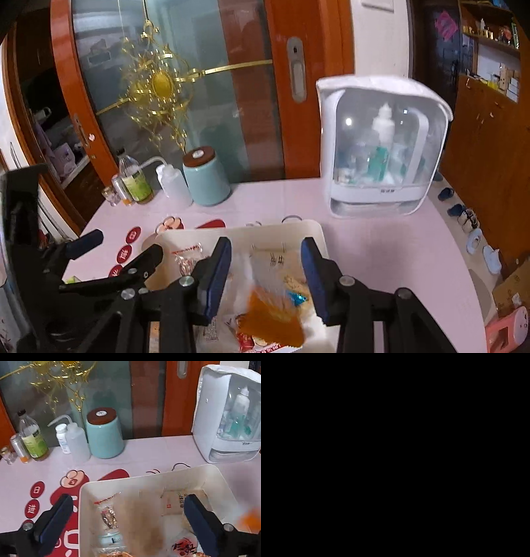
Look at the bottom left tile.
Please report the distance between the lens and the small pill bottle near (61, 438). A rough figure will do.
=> 453 mm.
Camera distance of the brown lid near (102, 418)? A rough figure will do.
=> 407 mm.
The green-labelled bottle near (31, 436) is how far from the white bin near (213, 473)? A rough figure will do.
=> 534 mm.
